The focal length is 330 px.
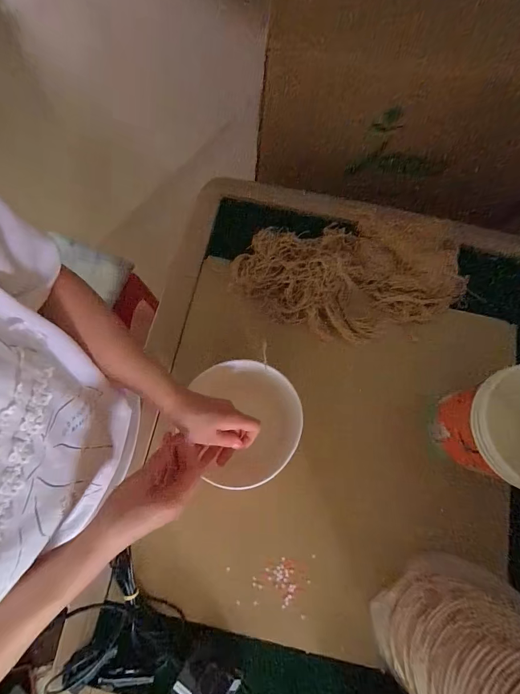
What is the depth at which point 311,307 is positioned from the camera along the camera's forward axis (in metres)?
0.595

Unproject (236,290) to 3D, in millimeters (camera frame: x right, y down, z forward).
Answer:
(-43, -101, 608)

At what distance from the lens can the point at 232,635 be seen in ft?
1.514

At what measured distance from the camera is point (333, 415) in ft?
1.961

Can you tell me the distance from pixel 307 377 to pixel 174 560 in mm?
375

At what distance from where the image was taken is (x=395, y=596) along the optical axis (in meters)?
0.470

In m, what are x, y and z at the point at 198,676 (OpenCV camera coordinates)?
(-0.085, 0.452, 0.422)

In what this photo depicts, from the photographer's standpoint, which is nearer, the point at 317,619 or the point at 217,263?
the point at 317,619

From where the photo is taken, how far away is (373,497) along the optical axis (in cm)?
54.2

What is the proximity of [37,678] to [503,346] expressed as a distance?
118.8 centimetres

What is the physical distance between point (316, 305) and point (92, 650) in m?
0.619

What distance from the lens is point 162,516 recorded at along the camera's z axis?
312 mm

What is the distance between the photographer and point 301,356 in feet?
2.025

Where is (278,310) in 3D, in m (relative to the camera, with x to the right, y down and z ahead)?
(0.032, -0.064, 0.602)

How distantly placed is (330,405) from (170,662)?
45.3 cm

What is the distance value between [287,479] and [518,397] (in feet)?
1.169

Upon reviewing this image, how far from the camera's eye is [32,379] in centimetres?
24.9

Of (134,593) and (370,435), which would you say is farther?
(370,435)

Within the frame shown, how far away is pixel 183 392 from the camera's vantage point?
0.395 m

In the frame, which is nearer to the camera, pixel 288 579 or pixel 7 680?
pixel 288 579

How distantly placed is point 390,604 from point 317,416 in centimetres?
29.2
